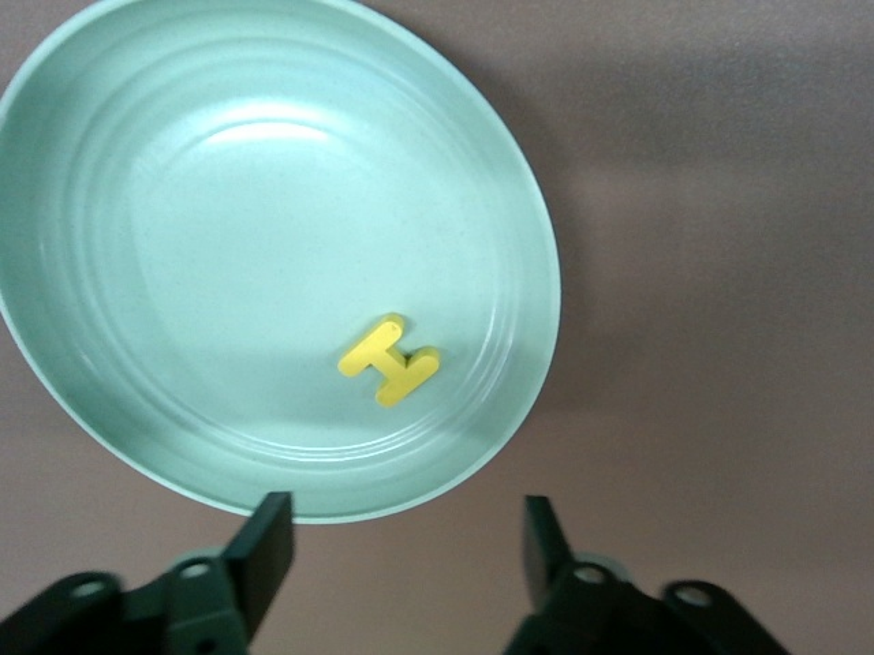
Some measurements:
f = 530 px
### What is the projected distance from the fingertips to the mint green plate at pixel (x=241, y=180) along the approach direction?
34 millimeters

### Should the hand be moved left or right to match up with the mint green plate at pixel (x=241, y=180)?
left

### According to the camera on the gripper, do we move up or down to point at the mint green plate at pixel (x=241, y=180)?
up

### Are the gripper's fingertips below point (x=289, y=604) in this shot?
no

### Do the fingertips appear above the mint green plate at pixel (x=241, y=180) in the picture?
no

